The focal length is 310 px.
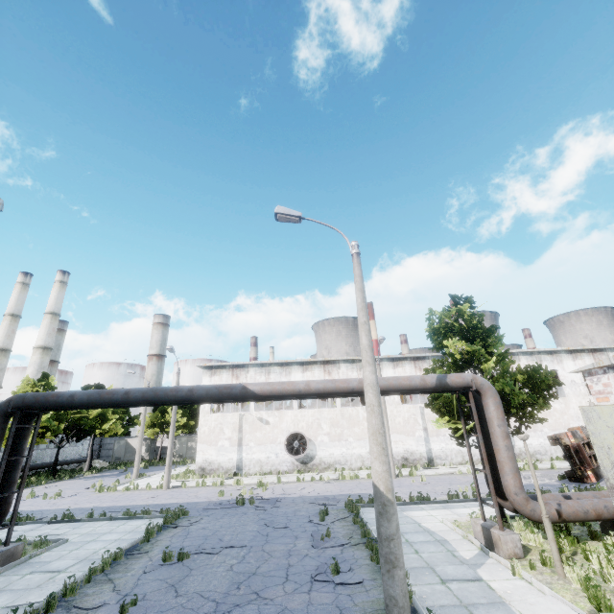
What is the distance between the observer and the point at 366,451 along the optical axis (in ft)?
90.6

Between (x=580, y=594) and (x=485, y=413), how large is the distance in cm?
466

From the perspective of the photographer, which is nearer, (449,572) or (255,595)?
(255,595)

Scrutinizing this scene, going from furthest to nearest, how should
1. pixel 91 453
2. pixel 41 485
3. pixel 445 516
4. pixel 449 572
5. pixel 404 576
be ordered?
pixel 91 453, pixel 41 485, pixel 445 516, pixel 449 572, pixel 404 576

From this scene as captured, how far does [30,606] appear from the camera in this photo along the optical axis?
22.6 feet

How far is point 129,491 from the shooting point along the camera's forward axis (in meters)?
22.6

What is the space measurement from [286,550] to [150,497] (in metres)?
14.1

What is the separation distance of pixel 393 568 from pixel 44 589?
9.38 metres

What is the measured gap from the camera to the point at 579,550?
927cm

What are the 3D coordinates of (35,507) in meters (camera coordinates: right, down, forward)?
(-16.41, 12.17, 18.59)

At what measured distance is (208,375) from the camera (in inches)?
1184

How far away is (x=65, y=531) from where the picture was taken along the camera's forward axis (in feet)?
44.1

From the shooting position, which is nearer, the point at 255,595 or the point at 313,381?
the point at 255,595

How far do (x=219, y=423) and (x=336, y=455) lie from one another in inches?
436

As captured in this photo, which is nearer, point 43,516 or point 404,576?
point 404,576

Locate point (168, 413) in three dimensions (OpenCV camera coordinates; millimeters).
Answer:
(-20010, 15440, 44312)

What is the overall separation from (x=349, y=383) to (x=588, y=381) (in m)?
7.01

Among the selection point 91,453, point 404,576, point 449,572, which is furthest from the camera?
point 91,453

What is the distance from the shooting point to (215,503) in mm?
17188

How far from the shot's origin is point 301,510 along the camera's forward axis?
596 inches

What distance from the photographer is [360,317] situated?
8391 millimetres

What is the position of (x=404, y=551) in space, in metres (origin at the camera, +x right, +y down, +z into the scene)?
(3.11, 7.80, 9.80)

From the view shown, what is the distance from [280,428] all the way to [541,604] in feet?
77.1
